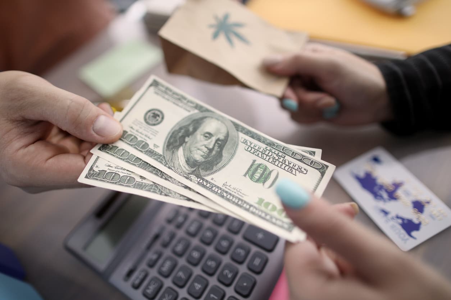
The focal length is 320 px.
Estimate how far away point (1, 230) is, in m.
0.199
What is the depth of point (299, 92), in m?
0.223
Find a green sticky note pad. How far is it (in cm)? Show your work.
Position in the image: (119, 66)
Endpoints: (87, 83), (158, 47)
Apparent size = sqrt((158 - 87)^2 + (83 - 47)^2) = 80 px
Physical size ≈ 6.8 cm
Distance from the camera = focal length * physical size / apparent size = 320 * 6.8 / 80 = 27.2 cm
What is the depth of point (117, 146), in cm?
16.8
